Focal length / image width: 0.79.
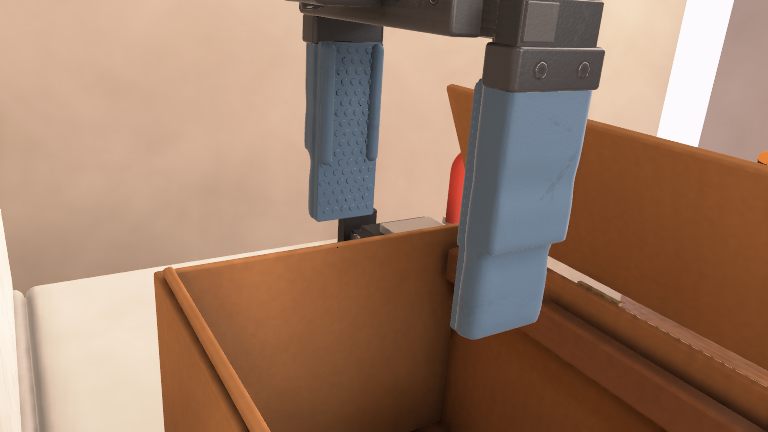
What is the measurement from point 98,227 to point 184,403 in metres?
1.30

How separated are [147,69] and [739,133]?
2505 mm

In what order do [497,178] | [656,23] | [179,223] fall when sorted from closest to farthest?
[497,178] < [179,223] < [656,23]

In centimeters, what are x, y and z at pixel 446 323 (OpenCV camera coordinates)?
(4.8, 8.3, 47.0)

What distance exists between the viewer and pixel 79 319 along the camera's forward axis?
0.62 meters

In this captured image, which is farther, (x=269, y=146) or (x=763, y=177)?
(x=269, y=146)

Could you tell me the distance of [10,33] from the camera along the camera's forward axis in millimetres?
1251

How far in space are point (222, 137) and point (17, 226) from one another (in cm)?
50.2

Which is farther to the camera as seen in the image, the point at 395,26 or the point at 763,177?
the point at 763,177

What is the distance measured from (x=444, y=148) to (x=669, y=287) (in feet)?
5.39

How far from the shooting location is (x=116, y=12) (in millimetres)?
1337

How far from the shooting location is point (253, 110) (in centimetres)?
156.9

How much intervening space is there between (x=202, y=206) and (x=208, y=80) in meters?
0.32

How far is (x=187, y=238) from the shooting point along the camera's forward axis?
1.59 metres

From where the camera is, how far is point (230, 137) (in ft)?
5.12

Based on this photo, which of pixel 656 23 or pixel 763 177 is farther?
pixel 656 23

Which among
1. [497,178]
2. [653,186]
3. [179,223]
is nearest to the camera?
[497,178]

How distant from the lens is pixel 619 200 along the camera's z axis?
0.30 meters

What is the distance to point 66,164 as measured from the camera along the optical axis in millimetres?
1385

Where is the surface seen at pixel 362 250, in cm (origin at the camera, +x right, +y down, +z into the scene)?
(-1.4, 2.3, 40.5)

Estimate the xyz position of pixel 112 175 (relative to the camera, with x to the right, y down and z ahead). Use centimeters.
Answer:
(-64.1, -9.6, 144.4)

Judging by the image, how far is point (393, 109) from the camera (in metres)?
1.78

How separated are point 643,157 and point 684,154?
2.2 centimetres
